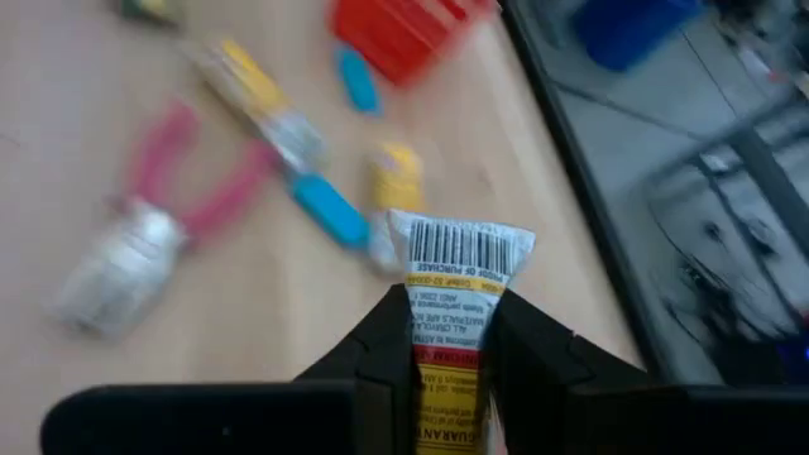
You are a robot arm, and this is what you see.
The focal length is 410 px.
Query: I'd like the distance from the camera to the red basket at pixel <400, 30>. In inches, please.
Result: 12.3 in.
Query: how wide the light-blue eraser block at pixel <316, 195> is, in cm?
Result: 2.1 cm.
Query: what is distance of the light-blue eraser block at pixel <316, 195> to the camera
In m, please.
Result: 0.252 m.
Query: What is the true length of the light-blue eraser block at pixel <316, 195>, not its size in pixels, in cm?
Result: 6.0 cm.
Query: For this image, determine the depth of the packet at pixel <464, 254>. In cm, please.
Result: 9.2 cm.
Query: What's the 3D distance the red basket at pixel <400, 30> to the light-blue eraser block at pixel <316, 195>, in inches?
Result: 6.0 in.
